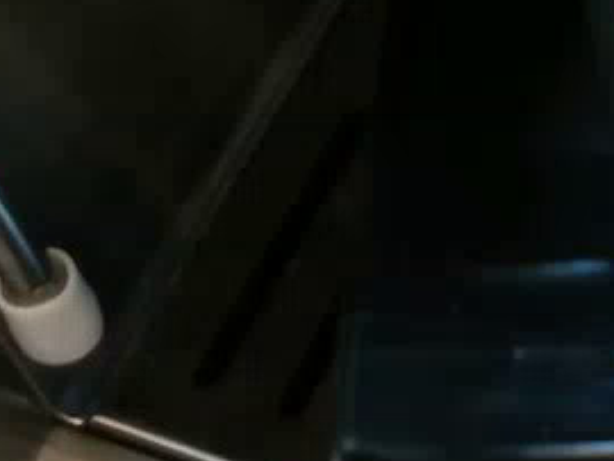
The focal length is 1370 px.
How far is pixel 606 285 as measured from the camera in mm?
97

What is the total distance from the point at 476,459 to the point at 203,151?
168 millimetres

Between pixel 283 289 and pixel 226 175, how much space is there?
0.03 m

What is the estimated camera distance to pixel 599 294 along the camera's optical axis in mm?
96

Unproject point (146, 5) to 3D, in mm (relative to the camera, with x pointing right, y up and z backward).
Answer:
(-24, 35, -224)

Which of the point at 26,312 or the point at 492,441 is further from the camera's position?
the point at 26,312

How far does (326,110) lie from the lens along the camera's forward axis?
26.5cm

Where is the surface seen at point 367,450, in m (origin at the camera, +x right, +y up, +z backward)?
(0.004, -0.015, -0.090)

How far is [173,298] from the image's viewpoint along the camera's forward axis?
242mm

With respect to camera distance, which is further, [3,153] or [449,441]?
[3,153]

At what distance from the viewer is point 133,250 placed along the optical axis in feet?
0.77

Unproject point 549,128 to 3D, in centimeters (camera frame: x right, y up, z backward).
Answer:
(1.9, 0.8, -10.7)

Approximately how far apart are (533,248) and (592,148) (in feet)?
0.04

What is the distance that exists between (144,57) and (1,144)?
0.126 ft

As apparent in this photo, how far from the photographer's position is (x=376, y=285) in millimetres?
98

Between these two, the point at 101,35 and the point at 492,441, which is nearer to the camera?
the point at 492,441

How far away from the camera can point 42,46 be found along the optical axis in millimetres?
199

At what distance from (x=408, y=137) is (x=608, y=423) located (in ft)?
0.10

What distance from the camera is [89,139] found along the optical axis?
0.22m

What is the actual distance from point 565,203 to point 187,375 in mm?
138

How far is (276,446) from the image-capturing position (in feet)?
0.73
